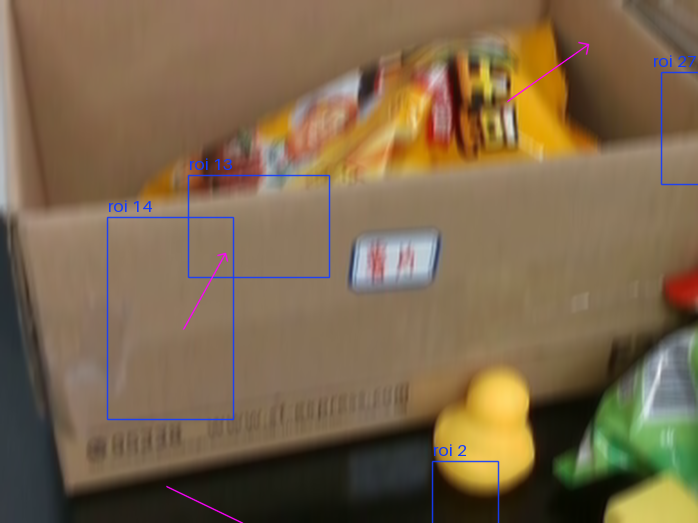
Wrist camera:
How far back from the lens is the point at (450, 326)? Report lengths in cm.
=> That's 49.6 cm.
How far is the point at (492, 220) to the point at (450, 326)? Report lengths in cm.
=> Straight line: 6.1 cm.
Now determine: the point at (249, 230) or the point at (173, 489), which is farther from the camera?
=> The point at (173, 489) is deeper.
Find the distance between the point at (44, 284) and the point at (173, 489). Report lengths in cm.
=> Just about 13.1 cm.
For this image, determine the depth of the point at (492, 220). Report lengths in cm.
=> Roughly 46.1 cm from the viewpoint.
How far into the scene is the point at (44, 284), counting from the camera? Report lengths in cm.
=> About 41.4 cm.
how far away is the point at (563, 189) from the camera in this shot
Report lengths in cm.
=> Somewhere near 46.2 cm.
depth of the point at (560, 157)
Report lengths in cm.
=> Close to 45.4 cm.
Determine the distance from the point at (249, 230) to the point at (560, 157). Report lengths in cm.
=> About 13.5 cm, straight-line.
